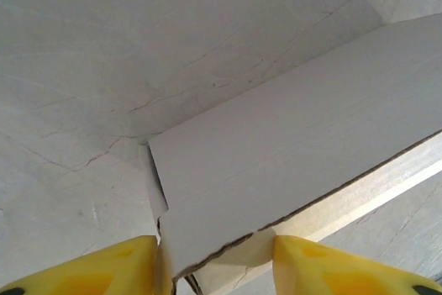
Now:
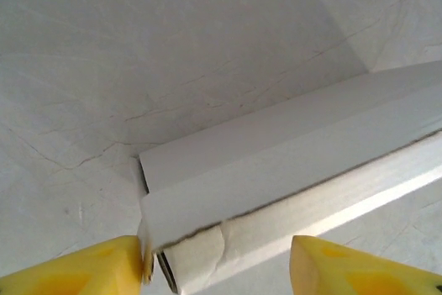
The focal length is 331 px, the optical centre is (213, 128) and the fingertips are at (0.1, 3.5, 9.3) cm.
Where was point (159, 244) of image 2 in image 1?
[182, 268]
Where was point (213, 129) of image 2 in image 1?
[222, 111]
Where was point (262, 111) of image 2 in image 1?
[273, 85]
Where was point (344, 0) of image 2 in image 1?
out of view
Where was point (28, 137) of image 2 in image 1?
[29, 142]
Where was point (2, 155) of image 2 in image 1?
[5, 164]
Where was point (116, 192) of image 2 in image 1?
[128, 188]
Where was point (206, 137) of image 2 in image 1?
[215, 120]
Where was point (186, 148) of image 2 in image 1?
[195, 135]
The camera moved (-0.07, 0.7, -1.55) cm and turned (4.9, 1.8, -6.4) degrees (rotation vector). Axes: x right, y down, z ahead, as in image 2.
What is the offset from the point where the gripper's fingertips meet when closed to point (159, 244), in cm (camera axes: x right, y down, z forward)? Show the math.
In image 1: (182, 268)
Lens distortion: small
Corrected for the turn = (182, 268) rotated by (-4.9, -1.8, 6.4) degrees = (152, 298)
Parallax in y = 298 − 244 = 54 px
Pixels from centre = 298 − 128 = 170 px
Depth = (focal length × move down − pixels from centre × move ahead) / parallax = (331 × 0.7 − 170 × (-1.55)) / 54 = (231.7 − (-263.5)) / 54 = 495.2 / 54 = 9.2 cm
Right of the camera = (x − centre x) × depth / focal length = (159 − 213) × 9.2 / 331 = -1.5 cm
Down from the camera = (y − centre y) × depth / focal length = (244 − 128) × 9.2 / 331 = 3.2 cm
Offset = (right, down, depth) − fingertips = (-1.5, 3.2, 9.2) − (0.1, 3.5, 9.3) = (-1.6, -0.3, -0.1) cm
Is that point where the fingertips would close? yes
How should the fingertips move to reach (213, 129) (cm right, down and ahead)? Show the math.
In image 1: (222, 111)
Lens distortion: small
Corrected for the turn = (222, 111) rotated by (-4.9, -1.8, 6.4) degrees = (212, 140)
Parallax in y = 140 − 129 = 11 px
Pixels from centre = 140 − 128 = 12 px
Depth = (focal length × move down − pixels from centre × move ahead) / parallax = (331 × 0.7 − 12 × (-1.55)) / 11 = (231.7 − (-18.6)) / 11 = 250.3 / 11 = 22.8 cm
Right of the camera = (x − centre x) × depth / focal length = (213 − 213) × 22.8 / 331 = 0.0 cm
Down from the camera = (y − centre y) × depth / focal length = (129 − 128) × 22.8 / 331 = 0.1 cm
Offset = (right, down, depth) − fingertips = (0.0, 0.1, 22.8) − (0.1, 3.5, 9.3) = (-0.1, -3.4, 13.5) cm
Is that point where the fingertips would close? no
